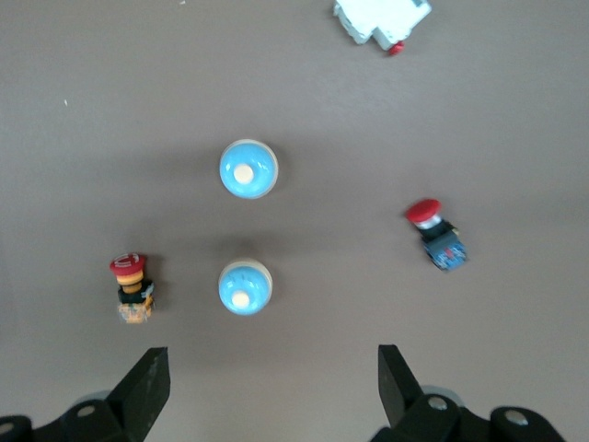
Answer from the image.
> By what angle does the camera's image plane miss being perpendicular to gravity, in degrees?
16
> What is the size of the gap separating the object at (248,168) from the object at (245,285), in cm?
8.3
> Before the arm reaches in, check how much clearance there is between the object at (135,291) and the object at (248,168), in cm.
14.0
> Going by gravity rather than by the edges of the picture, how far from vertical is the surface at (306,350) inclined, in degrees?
90
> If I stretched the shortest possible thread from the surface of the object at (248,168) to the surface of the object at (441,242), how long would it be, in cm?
14.7
